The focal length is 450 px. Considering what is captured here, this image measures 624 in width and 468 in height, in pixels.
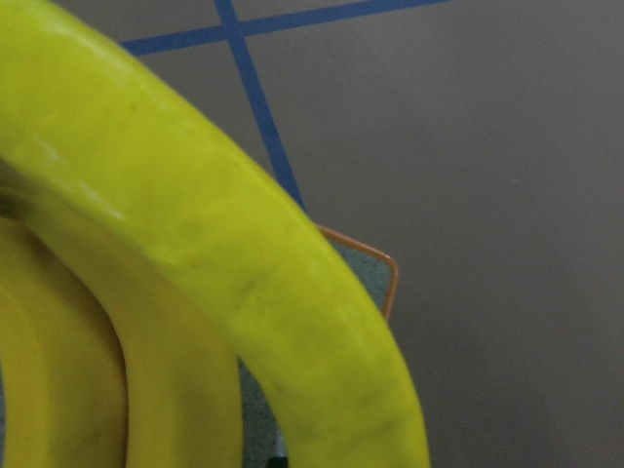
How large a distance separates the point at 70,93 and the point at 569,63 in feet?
1.082

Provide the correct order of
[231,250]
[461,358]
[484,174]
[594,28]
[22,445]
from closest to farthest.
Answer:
1. [231,250]
2. [22,445]
3. [461,358]
4. [484,174]
5. [594,28]

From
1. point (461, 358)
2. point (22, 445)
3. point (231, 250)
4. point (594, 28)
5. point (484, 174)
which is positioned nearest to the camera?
point (231, 250)

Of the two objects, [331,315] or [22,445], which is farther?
[22,445]

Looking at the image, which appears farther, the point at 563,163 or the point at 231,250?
the point at 563,163

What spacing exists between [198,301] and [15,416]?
0.309 feet

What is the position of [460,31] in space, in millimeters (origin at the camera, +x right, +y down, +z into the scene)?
(100, -138, 305)

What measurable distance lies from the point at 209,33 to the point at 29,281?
18.0 cm

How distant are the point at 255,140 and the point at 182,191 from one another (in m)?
0.154

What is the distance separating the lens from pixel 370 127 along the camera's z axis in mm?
275

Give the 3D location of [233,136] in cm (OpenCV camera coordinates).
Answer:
(-4.5, -5.7, 25.6)

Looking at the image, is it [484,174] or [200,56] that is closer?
[200,56]

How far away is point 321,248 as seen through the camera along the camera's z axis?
0.120 m

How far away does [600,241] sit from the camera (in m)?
0.291

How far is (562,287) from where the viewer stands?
0.913ft

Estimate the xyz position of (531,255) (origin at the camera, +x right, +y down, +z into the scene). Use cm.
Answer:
(13.5, 1.2, 27.9)

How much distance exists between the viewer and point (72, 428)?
6.09 inches

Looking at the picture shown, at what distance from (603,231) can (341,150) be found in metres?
0.180

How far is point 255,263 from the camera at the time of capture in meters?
0.113

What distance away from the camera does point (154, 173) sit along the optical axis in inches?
4.31

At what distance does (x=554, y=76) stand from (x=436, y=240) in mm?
153

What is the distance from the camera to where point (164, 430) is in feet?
0.520

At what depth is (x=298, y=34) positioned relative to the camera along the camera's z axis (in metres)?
0.279
